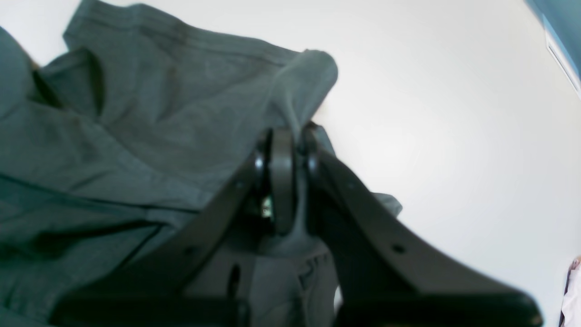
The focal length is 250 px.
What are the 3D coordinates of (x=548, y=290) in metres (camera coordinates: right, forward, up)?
(0.481, 0.455, -0.237)

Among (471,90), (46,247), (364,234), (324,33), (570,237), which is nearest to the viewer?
(364,234)

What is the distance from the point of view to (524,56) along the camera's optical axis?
1.414 feet

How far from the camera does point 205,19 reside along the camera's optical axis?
188 mm

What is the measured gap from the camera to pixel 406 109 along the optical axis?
0.938ft

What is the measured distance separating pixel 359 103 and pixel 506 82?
317mm

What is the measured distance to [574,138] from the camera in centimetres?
53.5

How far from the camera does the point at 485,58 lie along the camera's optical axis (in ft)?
1.203

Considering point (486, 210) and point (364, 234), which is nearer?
point (364, 234)

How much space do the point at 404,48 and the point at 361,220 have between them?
0.286 m

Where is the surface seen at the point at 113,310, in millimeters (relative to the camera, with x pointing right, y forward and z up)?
(-27, 37, -22)

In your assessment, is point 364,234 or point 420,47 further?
point 420,47

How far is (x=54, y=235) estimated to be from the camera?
0.135 meters

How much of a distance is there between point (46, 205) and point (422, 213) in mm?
333

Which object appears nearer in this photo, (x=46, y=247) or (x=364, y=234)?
(x=364, y=234)

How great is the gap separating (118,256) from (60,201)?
0.146 ft

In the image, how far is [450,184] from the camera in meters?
0.320

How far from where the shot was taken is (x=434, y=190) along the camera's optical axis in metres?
0.305

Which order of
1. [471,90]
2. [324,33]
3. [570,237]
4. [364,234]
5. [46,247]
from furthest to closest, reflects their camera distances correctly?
1. [570,237]
2. [471,90]
3. [324,33]
4. [46,247]
5. [364,234]

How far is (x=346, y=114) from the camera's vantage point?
0.814 ft

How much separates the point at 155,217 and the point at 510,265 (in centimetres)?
50.5

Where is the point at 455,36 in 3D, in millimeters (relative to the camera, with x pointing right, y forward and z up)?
(220, 331, 171)

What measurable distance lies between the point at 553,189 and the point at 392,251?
64.2cm
